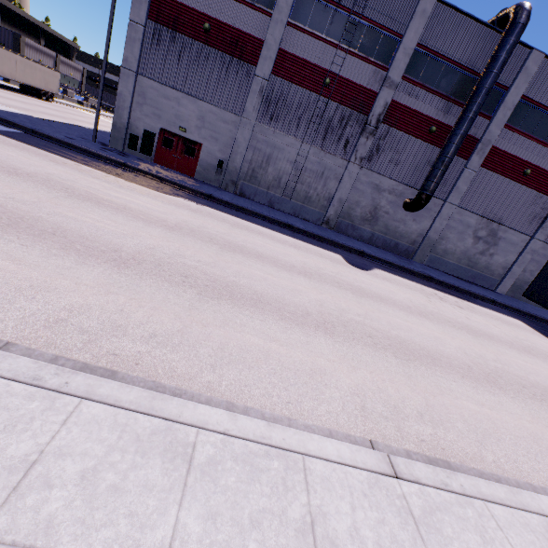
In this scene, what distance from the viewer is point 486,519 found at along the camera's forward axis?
3.59 meters

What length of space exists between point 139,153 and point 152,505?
896 inches

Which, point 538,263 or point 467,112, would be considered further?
point 538,263

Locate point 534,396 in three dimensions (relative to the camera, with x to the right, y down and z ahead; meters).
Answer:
(7.21, 3.41, 8.36)

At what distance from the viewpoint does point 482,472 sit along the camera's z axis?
4606mm

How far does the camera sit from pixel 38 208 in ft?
25.1

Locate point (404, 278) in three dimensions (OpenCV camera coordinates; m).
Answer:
(7.57, 0.27, 17.44)

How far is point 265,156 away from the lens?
21.2 metres

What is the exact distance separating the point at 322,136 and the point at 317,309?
54.4 feet

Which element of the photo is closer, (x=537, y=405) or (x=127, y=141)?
(x=537, y=405)

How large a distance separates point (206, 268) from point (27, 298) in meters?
4.10

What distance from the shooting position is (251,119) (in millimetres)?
20167

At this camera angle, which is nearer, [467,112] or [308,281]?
[308,281]

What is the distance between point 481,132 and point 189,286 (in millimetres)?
24044

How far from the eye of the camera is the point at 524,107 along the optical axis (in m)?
20.9

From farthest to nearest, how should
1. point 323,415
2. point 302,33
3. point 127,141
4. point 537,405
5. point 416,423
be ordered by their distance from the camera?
1. point 127,141
2. point 302,33
3. point 537,405
4. point 416,423
5. point 323,415

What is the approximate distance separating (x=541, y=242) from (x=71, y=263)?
102 ft

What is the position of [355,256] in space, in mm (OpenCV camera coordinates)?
(4852, -1001, 17935)

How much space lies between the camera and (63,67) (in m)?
51.7

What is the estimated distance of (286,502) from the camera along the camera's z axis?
287 centimetres

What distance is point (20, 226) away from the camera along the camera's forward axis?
21.1 feet

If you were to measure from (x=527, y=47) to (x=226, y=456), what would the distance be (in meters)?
28.5

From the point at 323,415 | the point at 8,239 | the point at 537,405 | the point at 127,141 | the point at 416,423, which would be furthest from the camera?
the point at 127,141
